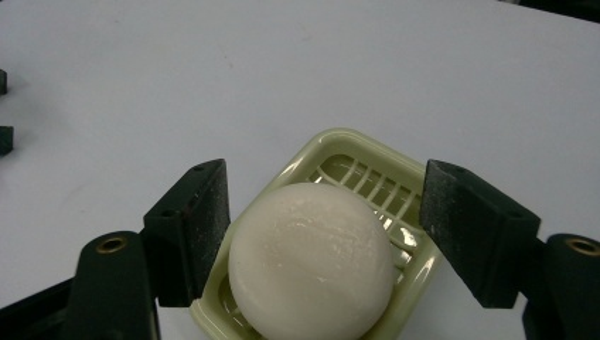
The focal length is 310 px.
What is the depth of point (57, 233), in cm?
19.2
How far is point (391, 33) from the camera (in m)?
0.261
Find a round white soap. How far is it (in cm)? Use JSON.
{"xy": [312, 258], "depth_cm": 11.5}
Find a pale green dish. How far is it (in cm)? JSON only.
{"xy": [354, 155], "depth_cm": 17.2}
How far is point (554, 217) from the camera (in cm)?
16.5
